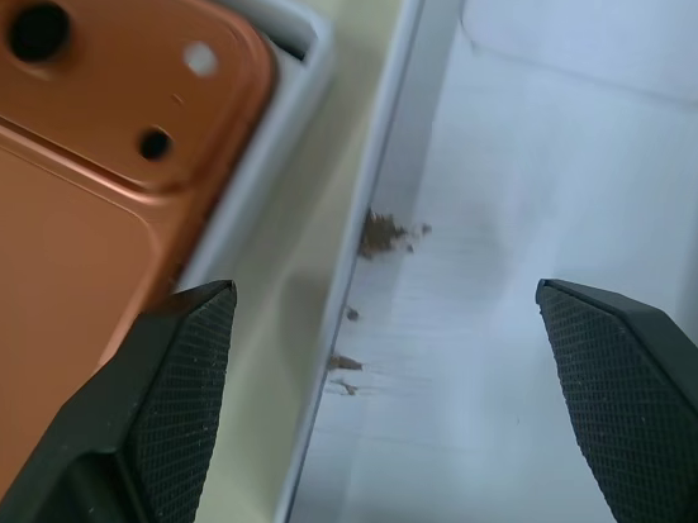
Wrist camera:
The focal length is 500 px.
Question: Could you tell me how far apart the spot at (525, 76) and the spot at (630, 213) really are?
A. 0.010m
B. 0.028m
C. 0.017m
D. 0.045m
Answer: D. 0.045m

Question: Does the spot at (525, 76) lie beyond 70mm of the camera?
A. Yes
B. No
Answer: A. Yes

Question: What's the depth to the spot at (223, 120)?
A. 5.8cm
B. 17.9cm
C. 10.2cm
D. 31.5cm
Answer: C. 10.2cm

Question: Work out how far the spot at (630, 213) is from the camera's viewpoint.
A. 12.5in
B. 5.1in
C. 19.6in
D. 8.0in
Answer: B. 5.1in

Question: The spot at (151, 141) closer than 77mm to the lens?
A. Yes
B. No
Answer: B. No

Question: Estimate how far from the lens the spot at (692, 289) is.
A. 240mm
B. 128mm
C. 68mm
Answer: B. 128mm

